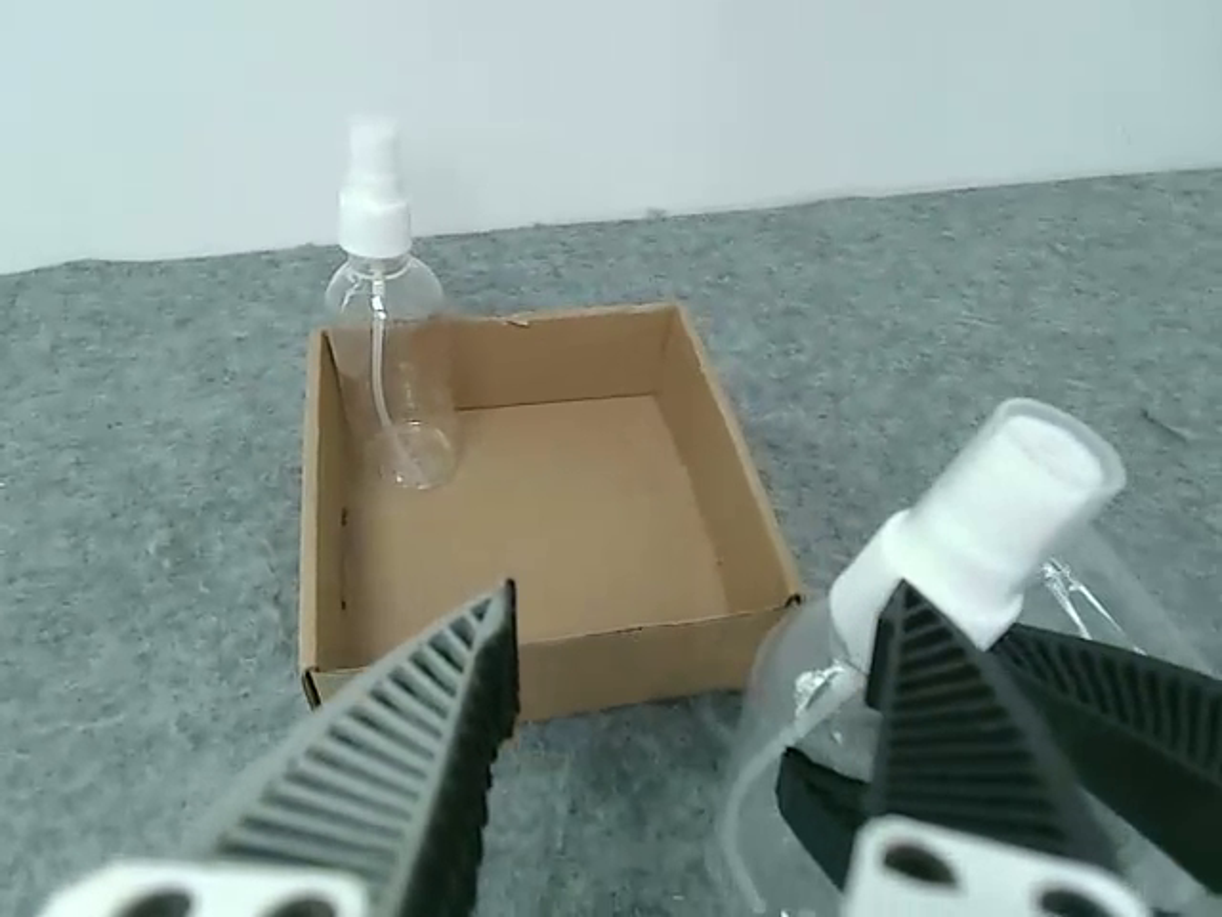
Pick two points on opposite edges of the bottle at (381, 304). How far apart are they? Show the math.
Physical span ~ 4.7 cm
Edges: (330, 310), (444, 298)
Span in pixels = sqrt((444 - 330)**2 + (310 - 298)**2) = 115 px
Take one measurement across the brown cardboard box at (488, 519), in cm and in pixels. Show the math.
Physical span ~ 17.8 cm
Edges: (301, 534), (764, 498)
Span in pixels = sqrt((764 - 301)**2 + (534 - 498)**2) = 464 px
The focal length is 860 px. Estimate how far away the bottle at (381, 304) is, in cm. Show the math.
Distance from the camera = focal length * physical span / span in pixels = 860 * 4.7 / 115 = 35.1 cm
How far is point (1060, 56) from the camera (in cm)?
58.5
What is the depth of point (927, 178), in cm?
63.5
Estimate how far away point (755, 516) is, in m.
0.345
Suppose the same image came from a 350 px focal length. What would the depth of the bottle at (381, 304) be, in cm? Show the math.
Distance from the camera = focal length * physical span / span in pixels = 350 * 4.7 / 115 = 14.3 cm
